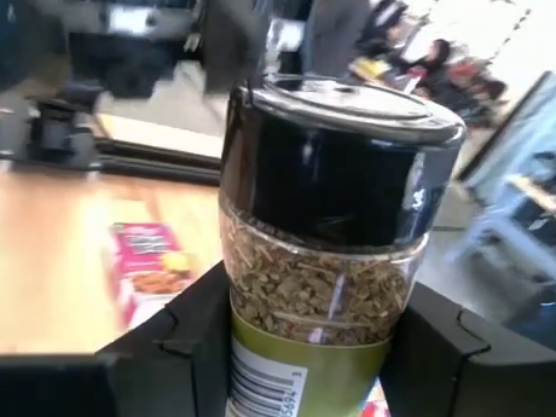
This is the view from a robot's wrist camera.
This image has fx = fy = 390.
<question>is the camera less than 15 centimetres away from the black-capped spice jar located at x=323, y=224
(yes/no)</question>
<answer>yes</answer>
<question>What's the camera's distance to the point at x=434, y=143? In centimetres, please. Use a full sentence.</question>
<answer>The point at x=434, y=143 has a depth from the camera of 6.2 centimetres.</answer>
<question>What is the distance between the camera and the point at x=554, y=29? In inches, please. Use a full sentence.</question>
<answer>The point at x=554, y=29 appears at a camera distance of 130.0 inches.</answer>
